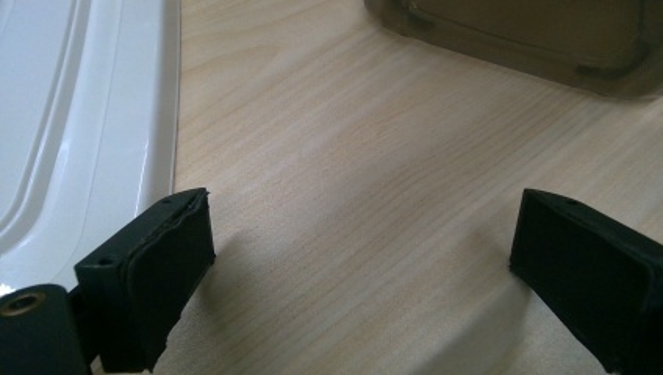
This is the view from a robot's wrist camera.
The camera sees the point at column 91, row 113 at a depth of 0.125 m.
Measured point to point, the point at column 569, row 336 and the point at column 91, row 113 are 0.171 m apart.
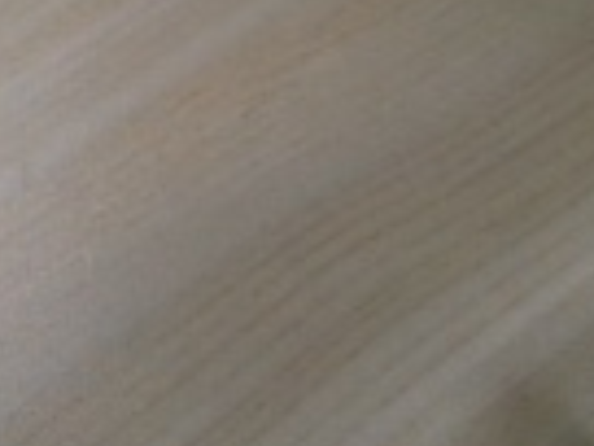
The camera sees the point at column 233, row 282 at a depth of 0.109 m.
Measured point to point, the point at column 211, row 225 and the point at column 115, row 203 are 0.012 m apart.
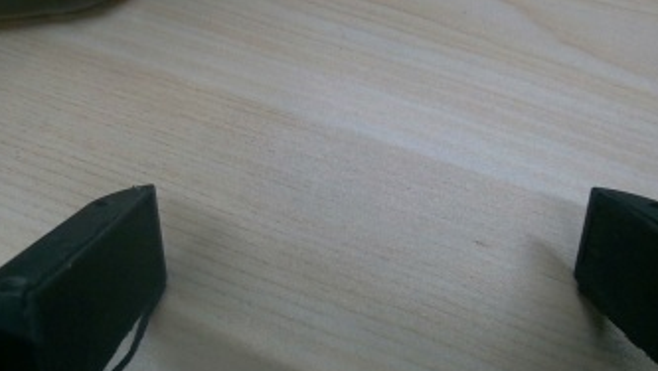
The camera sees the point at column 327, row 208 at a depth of 0.106 m.
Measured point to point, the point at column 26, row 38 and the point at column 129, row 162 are 0.060 m apart.
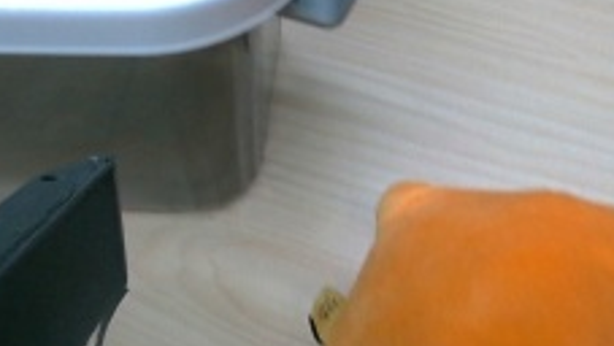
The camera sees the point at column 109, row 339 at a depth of 0.228 m.
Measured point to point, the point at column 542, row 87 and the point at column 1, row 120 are 0.243 m apart.
